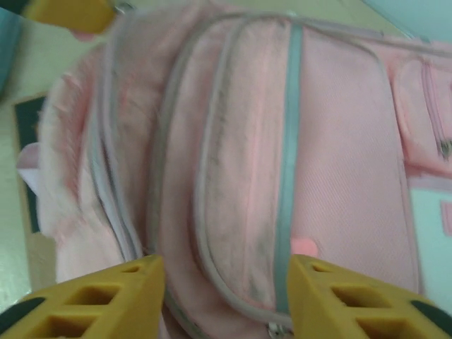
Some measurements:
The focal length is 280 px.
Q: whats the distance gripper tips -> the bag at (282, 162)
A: 101 millimetres
